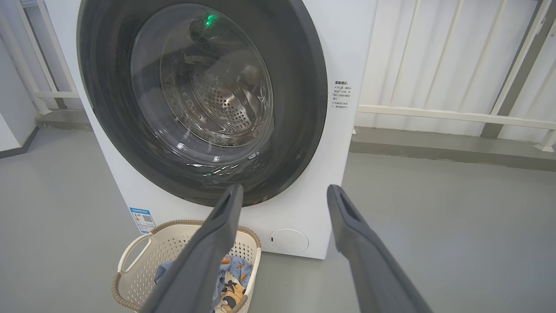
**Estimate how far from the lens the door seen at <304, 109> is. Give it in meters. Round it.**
0.35 m

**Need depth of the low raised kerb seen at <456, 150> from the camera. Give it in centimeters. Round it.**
108 cm

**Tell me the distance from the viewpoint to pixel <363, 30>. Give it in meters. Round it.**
0.32 m

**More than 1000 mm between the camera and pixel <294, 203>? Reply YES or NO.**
NO

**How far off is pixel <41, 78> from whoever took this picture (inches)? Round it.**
52 in

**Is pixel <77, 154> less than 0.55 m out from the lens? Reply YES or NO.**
NO

